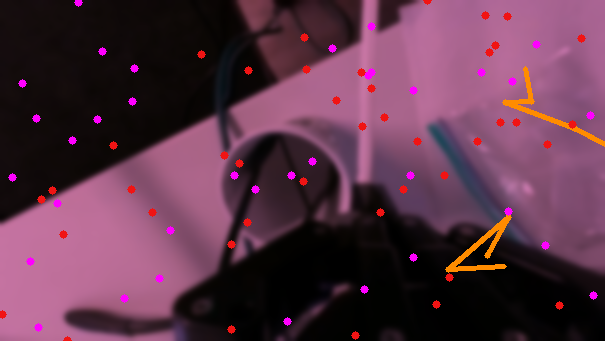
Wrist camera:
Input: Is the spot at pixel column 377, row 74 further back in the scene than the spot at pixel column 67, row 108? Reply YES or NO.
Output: NO
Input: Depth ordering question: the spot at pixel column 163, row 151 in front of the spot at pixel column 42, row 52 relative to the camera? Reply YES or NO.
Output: YES
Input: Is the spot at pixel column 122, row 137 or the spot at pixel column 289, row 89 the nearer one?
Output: Of the spot at pixel column 122, row 137 and the spot at pixel column 289, row 89, the camera is closer to the spot at pixel column 289, row 89.
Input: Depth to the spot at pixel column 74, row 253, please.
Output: From the lens, the spot at pixel column 74, row 253 is about 0.443 m away.
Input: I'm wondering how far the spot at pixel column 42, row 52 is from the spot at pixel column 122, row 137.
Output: A string stretched from the spot at pixel column 122, row 137 to the spot at pixel column 42, row 52 would measure 0.432 m.
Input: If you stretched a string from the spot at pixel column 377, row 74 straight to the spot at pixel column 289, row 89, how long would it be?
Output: The distance of the spot at pixel column 377, row 74 from the spot at pixel column 289, row 89 is about 0.085 m.
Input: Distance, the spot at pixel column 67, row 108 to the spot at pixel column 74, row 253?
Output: Going straight from the spot at pixel column 67, row 108 to the spot at pixel column 74, row 253 covers 1.241 m.
